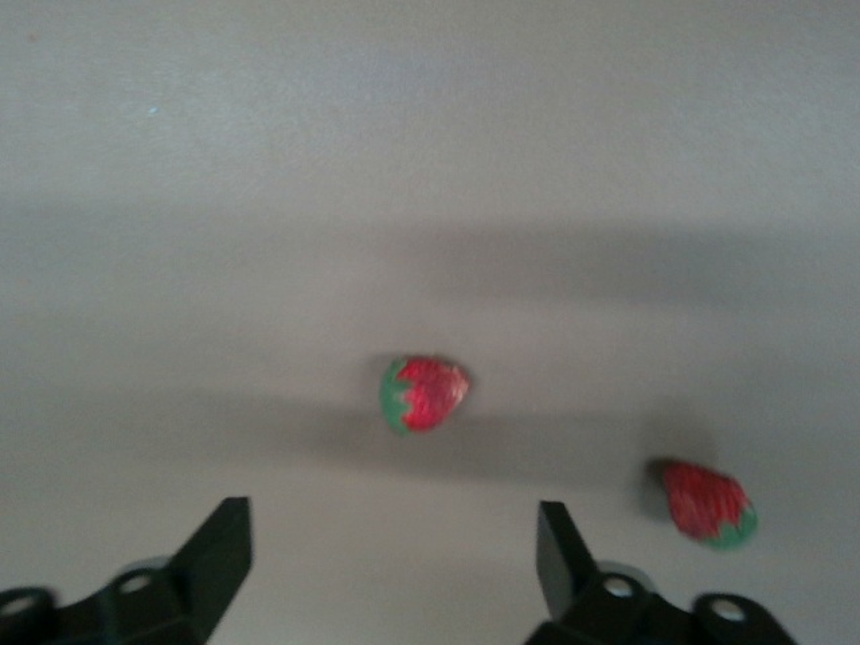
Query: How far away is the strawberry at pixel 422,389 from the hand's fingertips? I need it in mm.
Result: 55
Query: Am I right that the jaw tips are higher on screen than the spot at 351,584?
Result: yes
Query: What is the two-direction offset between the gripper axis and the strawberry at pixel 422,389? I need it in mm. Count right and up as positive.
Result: [7, 29]
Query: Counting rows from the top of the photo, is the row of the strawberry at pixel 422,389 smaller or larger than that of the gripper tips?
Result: smaller
